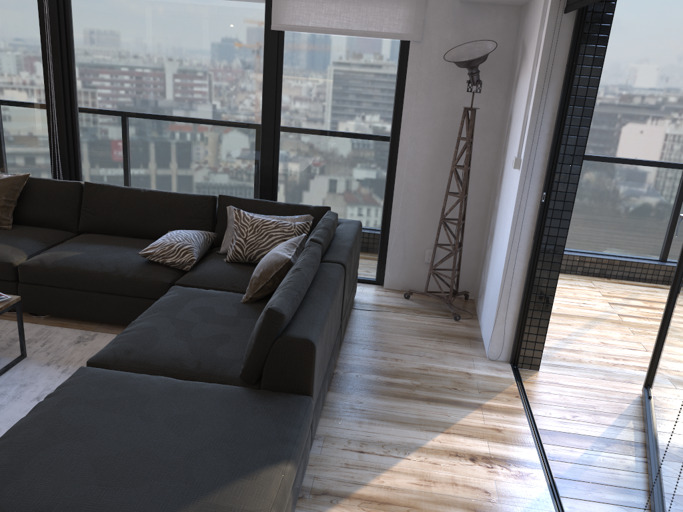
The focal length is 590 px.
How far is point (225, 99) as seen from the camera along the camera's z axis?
4.34 m

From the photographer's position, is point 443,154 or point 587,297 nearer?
point 443,154

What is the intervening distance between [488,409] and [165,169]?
3003 mm

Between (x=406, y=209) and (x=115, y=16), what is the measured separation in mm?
2522

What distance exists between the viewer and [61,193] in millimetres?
4121

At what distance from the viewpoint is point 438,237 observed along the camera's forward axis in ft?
13.7

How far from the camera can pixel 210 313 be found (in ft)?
9.72

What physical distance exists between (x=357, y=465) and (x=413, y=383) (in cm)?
80

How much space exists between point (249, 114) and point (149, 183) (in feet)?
3.25

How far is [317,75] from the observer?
166 inches

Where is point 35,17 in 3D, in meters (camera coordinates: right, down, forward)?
(-2.24, -1.82, 4.33)

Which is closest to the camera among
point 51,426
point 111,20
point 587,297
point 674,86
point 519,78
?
point 51,426

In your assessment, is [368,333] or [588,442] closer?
[588,442]

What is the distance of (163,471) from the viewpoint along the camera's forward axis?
1.83m

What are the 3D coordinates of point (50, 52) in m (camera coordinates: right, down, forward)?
(-2.14, -1.56, 4.34)

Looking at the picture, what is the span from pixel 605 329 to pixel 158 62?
3762 mm

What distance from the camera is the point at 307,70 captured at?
421 cm

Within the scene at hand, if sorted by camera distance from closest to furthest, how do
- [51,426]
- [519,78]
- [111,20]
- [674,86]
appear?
[51,426]
[519,78]
[111,20]
[674,86]

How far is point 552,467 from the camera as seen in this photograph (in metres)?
2.67

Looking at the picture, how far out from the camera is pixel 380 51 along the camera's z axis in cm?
410

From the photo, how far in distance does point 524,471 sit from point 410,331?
1398 mm

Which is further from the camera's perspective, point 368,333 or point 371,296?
point 371,296

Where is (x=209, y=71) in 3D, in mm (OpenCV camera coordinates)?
(-961, -1404, 4292)
